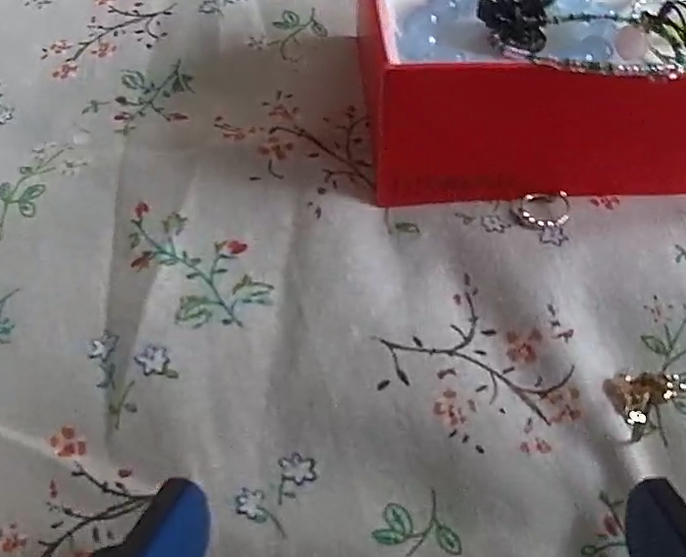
Question: Depth reading at the red box at (614, 144) (millimetres)? Number only.
Answer: 169

Question: camera to point (307, 350) distance pls
Report lengths in millimetres. Number only.
Answer: 160

Question: Under 100 millimetres from the camera, point (321, 175)? Answer yes or no.
Answer: no

Question: How far does the camera sit from point (299, 338) (millimetres)? Number only.
Answer: 162

Question: dist the red box at (614, 144) to the floral bedspread at (47, 200) (millimetres)? Number only.
Answer: 185

Question: Along the viewing direction, how far away is the floral bedspread at (47, 200) (millimetres)? Number only.
Answer: 188

Question: Say how much deeper point (133, 165) sits than point (363, 522). Report lengths in millimetres. Number only.
Answer: 56

Question: Along the viewing direction, how far away is point (376, 426) (millimetres)? Number only.
Answer: 149

